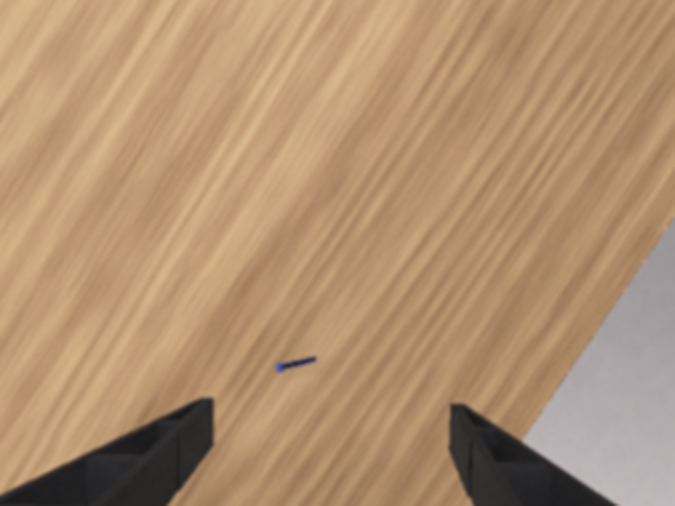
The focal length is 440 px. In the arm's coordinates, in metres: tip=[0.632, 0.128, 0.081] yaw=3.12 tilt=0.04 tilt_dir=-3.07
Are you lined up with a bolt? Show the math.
Bolt: pixel (295, 363)
Going straight down, the gripper lands at: (337, 346)
Gap right in the image ~ -0.026 m
Gap up in the image ~ -0.011 m
Image right, in the arm's axes = (cos(yaw), sin(yaw)) = (cos(3.12), sin(3.12)) = (-1.000, 0.022)
Image up, in the arm's axes = (-sin(yaw), cos(yaw)) = (-0.022, -1.000)
Move = gap right * image right + gap up * image up = -0.026 * (-1.000, 0.022) + (-0.011) * (-0.022, -1.000) = (0.026, 0.010) m
Goal = tip + move = (0.632, 0.128) + (0.026, 0.010) = (0.658, 0.138) m
Length of the move = sqrt(0.026**2 + 0.010**2) = 0.028 m
Lined up (within 0.02 m)? 0.028 >= 0.02, so no
